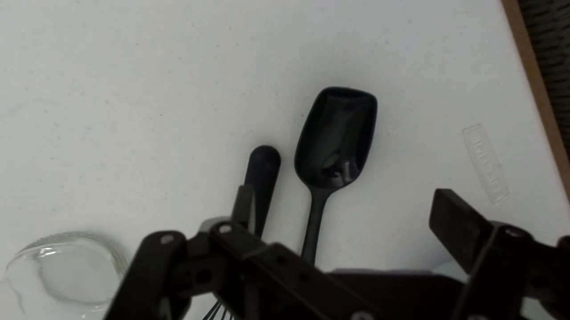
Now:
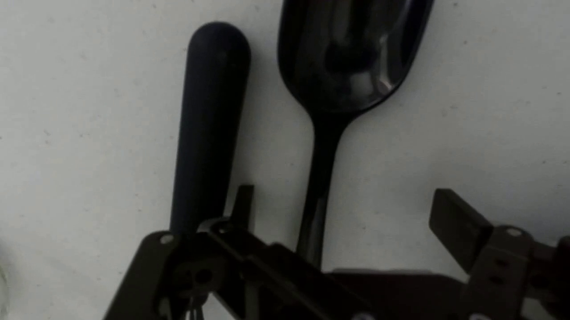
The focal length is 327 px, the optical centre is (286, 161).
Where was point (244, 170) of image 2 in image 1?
[272, 218]
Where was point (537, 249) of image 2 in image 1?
on the gripper
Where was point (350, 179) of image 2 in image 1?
[332, 224]
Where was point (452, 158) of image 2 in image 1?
[390, 214]
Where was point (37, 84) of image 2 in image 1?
[167, 172]
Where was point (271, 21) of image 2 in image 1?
[291, 143]
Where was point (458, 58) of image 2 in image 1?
[390, 162]
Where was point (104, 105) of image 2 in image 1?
[200, 183]
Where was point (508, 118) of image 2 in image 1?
[421, 193]
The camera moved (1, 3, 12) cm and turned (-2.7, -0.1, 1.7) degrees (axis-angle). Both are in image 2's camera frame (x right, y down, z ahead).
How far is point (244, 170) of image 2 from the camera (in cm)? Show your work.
In image 1: (272, 218)
Lens distortion: small
Without the rotation = (272, 218) rotated by (2.7, 0.1, -1.7) degrees = (274, 203)
Disparity in y = 203 − 170 = 33 px
Pixels from centre = 203 − 161 = 42 px
Depth = (focal length × move down − pixels from centre × move ahead) / disparity = (327 × 3 − 42 × 12) / 33 = (981 − 504) / 33 = 477 / 33 = 14.5 cm
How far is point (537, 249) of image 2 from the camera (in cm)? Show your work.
In image 1: it moves with the camera, so can't triangulate
Depth by eye ≈ 11.4 cm
